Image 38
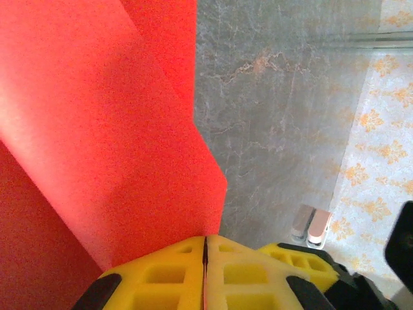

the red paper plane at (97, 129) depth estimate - 58 mm
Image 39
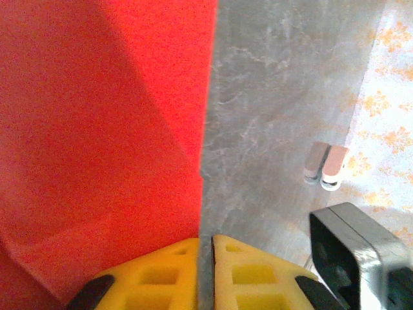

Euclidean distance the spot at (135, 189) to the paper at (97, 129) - 21 mm
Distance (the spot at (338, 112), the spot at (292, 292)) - 361 mm
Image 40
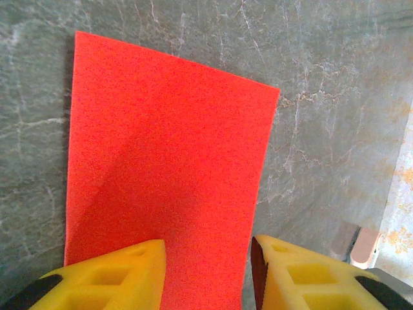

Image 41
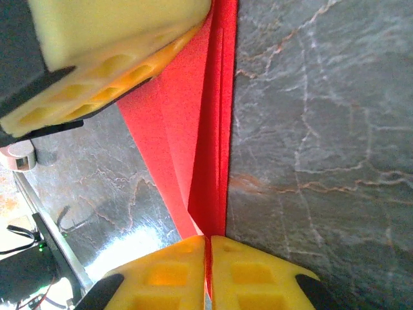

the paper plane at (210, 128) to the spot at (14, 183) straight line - 671 mm
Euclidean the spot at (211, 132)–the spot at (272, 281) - 44 mm
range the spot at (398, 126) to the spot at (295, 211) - 31 mm
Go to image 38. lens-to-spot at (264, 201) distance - 198 mm
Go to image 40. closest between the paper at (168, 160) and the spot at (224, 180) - the paper at (168, 160)
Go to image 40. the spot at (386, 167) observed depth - 437 mm
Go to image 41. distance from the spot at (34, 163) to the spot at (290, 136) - 356 mm
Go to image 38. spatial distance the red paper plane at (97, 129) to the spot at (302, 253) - 155 mm
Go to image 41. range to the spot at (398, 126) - 46 mm
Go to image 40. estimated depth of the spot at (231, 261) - 132 mm
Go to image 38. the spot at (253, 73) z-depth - 135 mm
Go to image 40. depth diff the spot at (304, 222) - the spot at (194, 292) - 86 mm
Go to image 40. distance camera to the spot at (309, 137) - 177 mm
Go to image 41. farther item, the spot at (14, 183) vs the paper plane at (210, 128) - the spot at (14, 183)
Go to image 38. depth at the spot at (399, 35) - 605 mm
